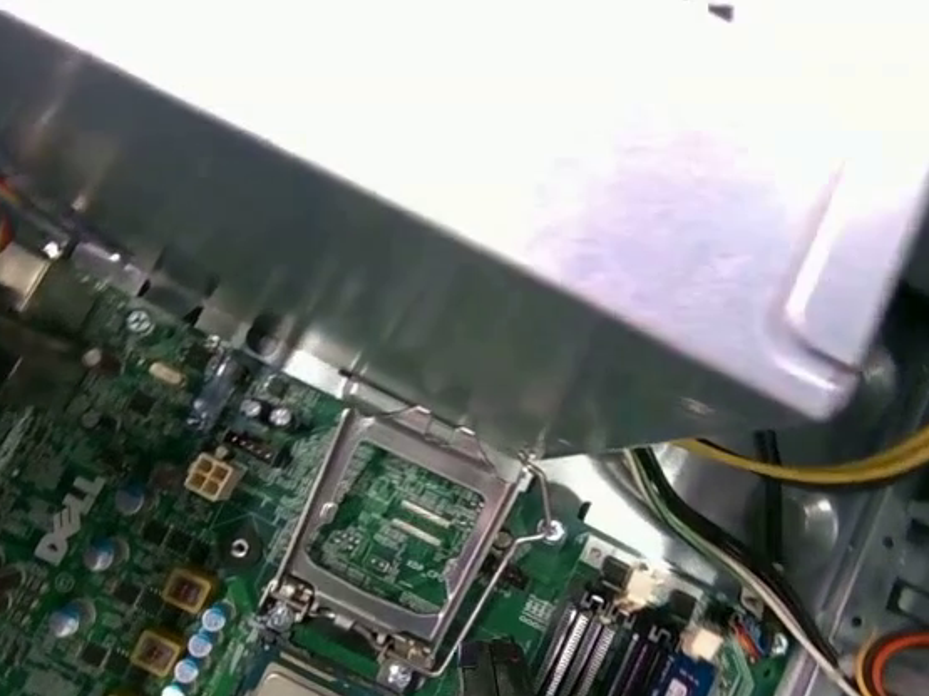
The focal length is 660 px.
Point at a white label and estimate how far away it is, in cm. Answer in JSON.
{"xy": [54, 547], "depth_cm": 18.4}
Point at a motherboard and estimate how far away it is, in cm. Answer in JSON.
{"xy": [191, 556], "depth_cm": 18.6}
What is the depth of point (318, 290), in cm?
10.4
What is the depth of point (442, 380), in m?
0.130
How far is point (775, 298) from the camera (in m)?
0.053
